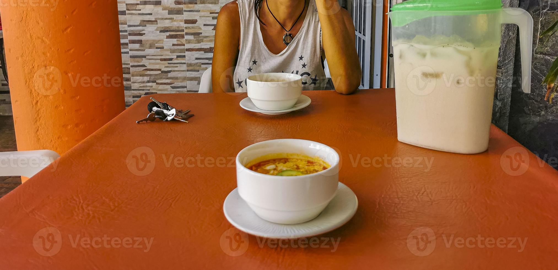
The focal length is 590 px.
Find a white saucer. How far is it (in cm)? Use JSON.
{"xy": [289, 231], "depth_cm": 65.7}
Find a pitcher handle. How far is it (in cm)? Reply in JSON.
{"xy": [524, 39], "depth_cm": 86.9}
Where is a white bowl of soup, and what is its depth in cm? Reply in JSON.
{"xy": [287, 179], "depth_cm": 64.6}
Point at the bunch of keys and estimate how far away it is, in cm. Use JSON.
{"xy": [164, 113], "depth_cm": 115.4}
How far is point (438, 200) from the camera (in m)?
0.759
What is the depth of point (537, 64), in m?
1.035
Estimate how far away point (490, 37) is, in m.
0.876
